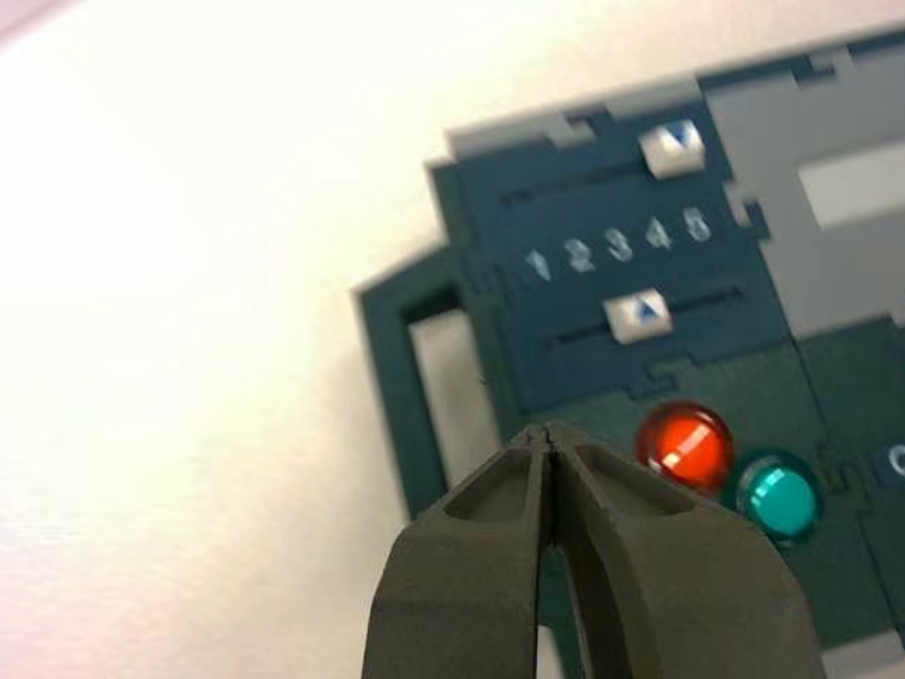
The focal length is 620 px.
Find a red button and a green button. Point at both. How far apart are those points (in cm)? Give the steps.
Red button: at (685, 439), depth ≈ 20.2 cm
Green button: at (779, 501), depth ≈ 19.8 cm
Gap in the image plane ≈ 3.6 cm
Depth gap = 20.2 − 19.8 = 0.4 cm
Total distance = √(gap in the image plane² + depth gap²) = √(3.6² + 0.4²) = 3.6 cm
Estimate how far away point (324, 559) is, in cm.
28.6
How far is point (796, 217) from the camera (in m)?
0.227
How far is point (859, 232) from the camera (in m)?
0.226
